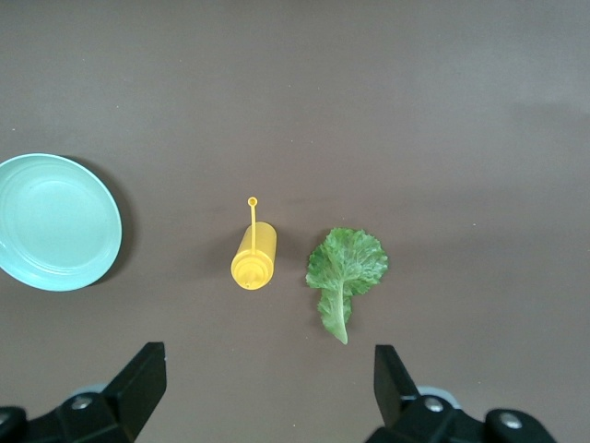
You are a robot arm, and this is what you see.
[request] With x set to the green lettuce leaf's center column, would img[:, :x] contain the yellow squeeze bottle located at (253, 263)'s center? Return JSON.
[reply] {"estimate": "yes"}
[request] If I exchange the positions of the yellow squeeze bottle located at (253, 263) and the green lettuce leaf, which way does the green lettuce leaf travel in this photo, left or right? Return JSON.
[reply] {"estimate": "left"}
